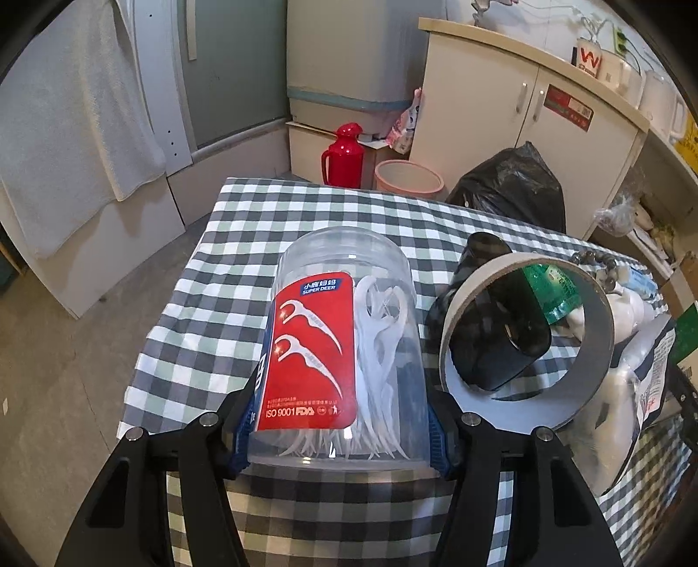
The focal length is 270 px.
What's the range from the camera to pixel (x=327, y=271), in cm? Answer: Roughly 9.8 cm from the viewpoint.
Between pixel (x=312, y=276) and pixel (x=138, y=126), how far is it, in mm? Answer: Somewhere around 901 mm.
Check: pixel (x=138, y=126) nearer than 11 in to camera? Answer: no
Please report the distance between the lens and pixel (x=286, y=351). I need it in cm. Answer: Around 8.2 cm.
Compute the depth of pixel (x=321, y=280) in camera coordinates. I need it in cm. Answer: About 9.5 cm.
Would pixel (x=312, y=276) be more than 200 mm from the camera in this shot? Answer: no
